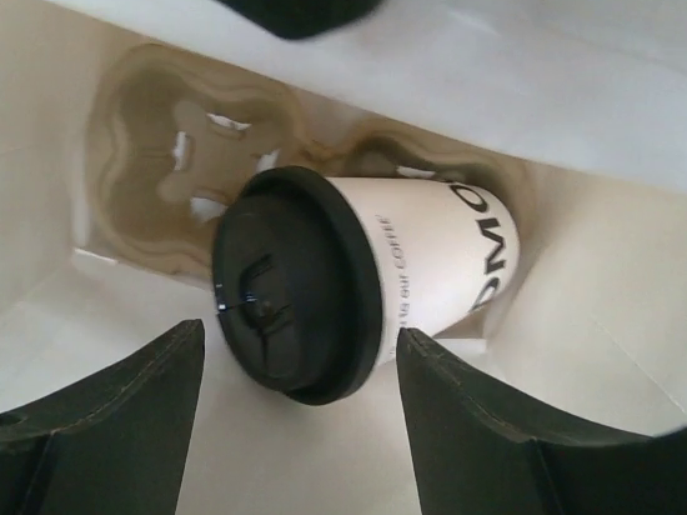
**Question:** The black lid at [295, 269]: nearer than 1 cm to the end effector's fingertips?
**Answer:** nope

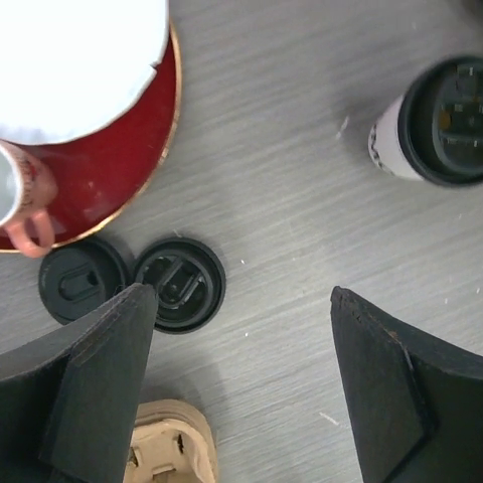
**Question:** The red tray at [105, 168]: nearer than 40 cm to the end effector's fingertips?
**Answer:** yep

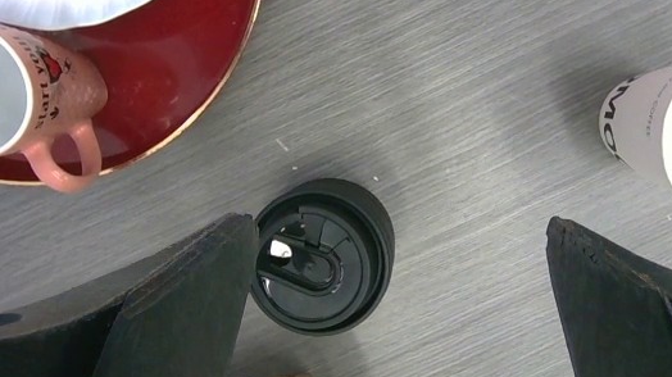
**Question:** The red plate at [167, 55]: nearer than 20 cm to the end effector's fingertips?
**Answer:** nope

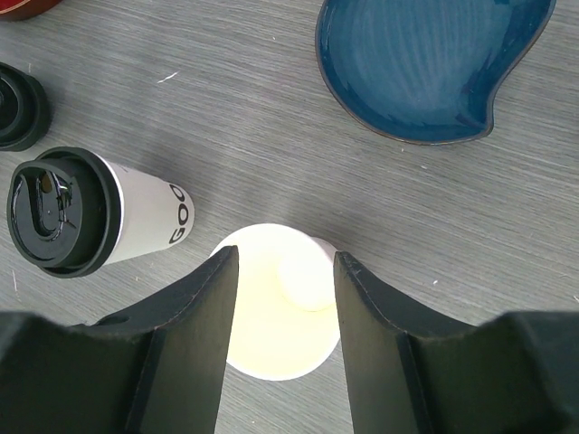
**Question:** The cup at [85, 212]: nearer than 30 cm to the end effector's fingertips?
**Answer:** yep

